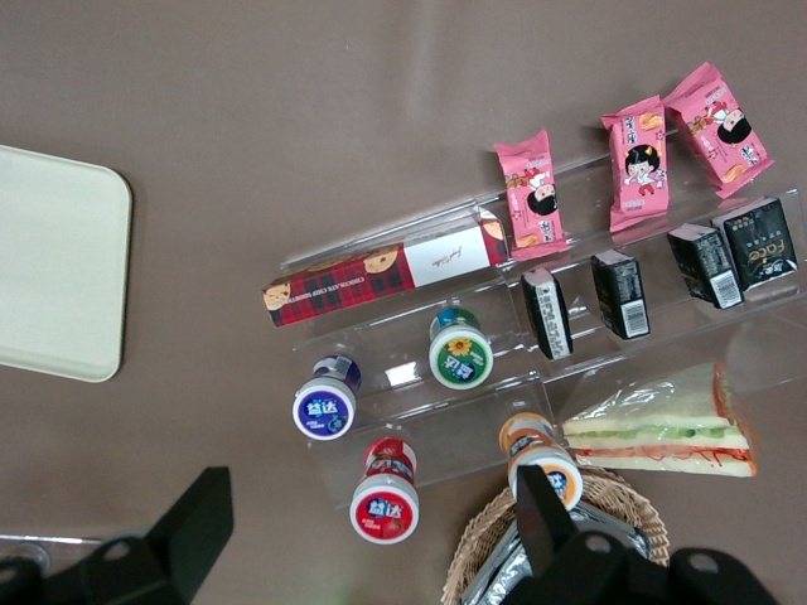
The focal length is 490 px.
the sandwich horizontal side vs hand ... right
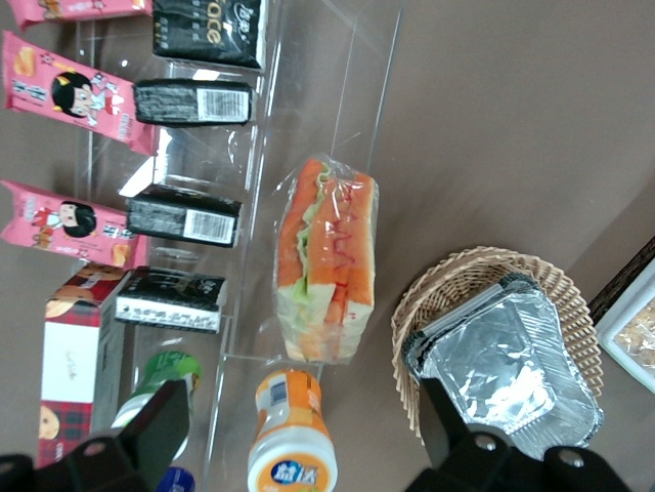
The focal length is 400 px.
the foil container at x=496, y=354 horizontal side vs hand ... right
